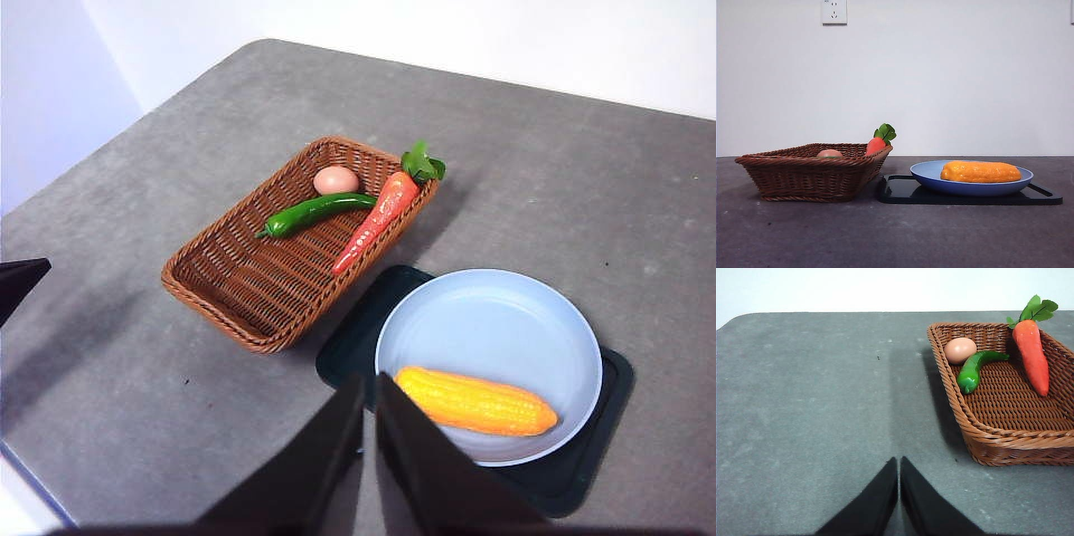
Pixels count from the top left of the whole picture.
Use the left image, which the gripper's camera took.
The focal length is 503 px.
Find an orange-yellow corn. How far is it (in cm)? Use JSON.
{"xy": [476, 404], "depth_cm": 41.6}
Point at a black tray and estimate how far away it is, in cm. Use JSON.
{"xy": [559, 486], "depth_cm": 40.4}
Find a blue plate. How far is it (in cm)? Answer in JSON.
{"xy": [492, 324], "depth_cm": 50.6}
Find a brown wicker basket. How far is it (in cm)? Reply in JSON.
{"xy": [223, 285], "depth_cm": 59.3}
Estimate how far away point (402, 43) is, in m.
0.868
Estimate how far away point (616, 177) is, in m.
0.622
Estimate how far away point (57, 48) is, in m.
1.044
